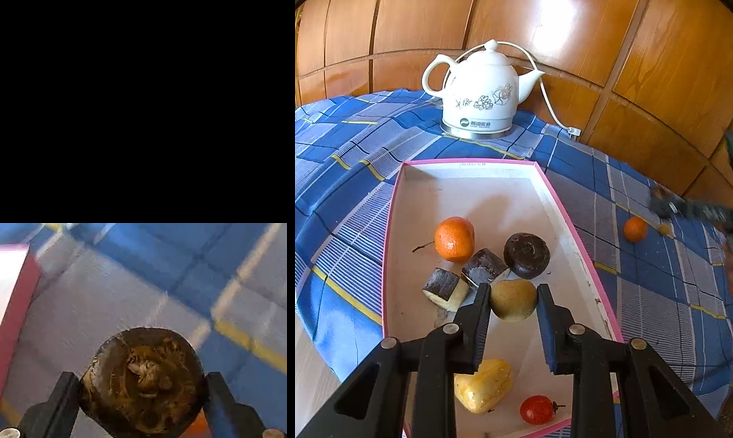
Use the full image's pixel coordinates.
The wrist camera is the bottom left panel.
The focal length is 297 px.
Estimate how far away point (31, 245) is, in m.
0.295
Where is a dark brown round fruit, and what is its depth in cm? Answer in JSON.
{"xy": [143, 389], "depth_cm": 9.8}
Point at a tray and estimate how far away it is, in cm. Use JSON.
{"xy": [7, 329], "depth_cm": 21.4}
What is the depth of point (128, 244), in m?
0.275
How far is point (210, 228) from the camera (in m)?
0.279
